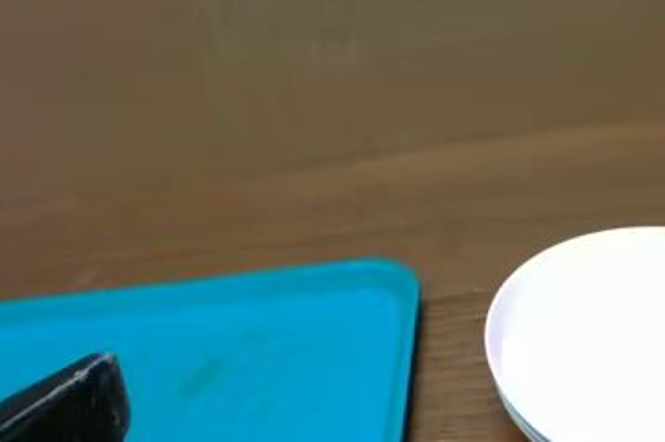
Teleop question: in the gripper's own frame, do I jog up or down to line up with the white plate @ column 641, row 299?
Go down.
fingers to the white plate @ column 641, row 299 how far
The white plate @ column 641, row 299 is 11.6 in away.
